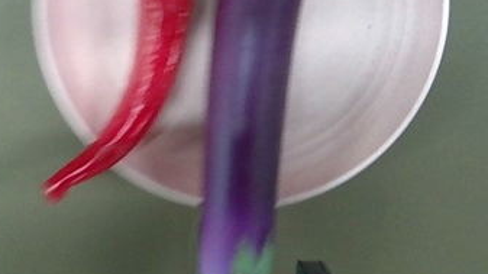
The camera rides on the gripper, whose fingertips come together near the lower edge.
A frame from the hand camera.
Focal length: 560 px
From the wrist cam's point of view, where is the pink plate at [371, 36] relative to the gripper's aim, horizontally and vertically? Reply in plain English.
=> 11.5 cm to the right and 6.2 cm up.
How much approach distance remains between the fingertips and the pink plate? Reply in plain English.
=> 13.0 cm ahead.
